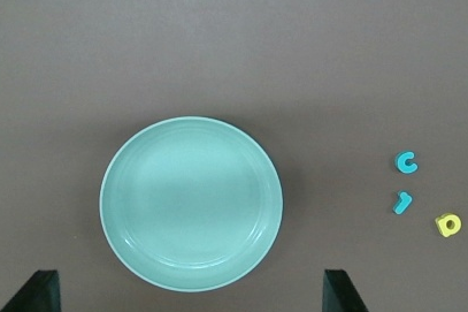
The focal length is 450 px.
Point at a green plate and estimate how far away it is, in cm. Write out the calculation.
Position in the image: (190, 192)
Endpoints: (100, 204), (282, 204)
Apparent span = 282 − 100 = 182 px
Physical span ≈ 19.7 cm
Distance = focal length × physical span / apparent span = 450 × 19.7 / 182 = 48.7 cm
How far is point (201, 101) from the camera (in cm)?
49.4
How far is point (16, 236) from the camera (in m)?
0.51
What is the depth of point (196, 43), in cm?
48.5
